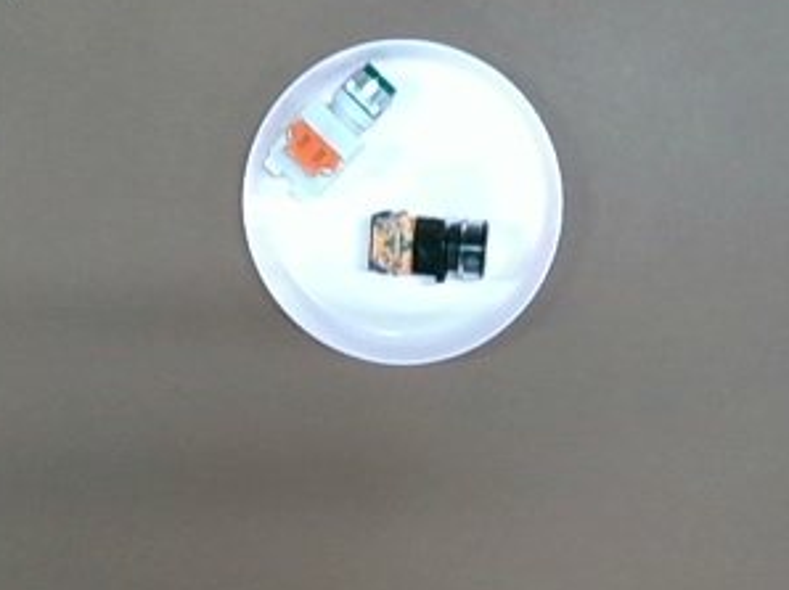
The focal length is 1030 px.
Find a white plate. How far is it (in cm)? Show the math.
Location: (462, 149)
Edge pixels: (401, 41), (401, 363)
Span in the image = 363 - 41 = 322 px
Real span ≈ 18.5 cm
Distance = focal length * real span / span in the image = 1030 * 18.5 / 322 = 59.2 cm
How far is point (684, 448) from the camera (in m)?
0.631
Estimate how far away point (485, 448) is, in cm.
63.6
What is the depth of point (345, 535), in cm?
65.1
